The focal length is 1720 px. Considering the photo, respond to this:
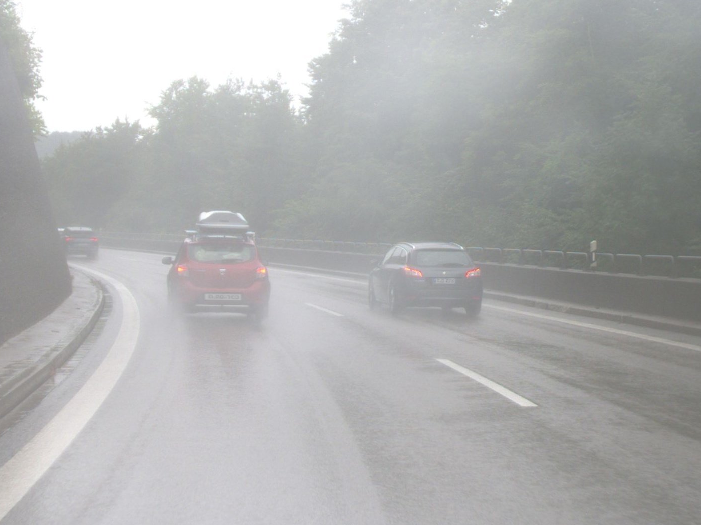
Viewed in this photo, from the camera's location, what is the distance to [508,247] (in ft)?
232

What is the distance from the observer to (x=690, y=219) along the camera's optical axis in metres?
50.7

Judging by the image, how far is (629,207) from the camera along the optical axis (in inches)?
1962

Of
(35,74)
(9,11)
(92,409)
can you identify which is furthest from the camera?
(35,74)

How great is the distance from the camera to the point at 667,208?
163 feet

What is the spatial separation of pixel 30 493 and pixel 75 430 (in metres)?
3.14

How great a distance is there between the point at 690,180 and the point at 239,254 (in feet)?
80.2

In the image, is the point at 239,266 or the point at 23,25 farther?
the point at 23,25

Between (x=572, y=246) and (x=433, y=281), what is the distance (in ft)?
87.4

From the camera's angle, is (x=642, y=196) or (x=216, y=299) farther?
(x=642, y=196)

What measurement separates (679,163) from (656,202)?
1.56 m

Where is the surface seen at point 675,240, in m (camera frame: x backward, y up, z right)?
(-50.51, 0.63, 9.55)

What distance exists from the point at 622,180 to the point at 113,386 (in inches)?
1410

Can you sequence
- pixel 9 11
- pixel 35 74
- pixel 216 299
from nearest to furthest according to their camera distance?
pixel 216 299 → pixel 9 11 → pixel 35 74

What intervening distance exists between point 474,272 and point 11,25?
1170 centimetres

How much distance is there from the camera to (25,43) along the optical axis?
40501 millimetres

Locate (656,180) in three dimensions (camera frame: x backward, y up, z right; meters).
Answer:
(-50.12, 2.38, 8.91)

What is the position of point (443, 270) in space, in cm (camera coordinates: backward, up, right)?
(-3271, -14, 177)

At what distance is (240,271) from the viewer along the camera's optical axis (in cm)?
2874

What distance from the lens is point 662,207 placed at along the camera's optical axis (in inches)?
1963

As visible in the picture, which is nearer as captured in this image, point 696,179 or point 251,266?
point 251,266

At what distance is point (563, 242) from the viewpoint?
58.5 metres

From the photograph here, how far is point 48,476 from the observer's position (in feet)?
35.9
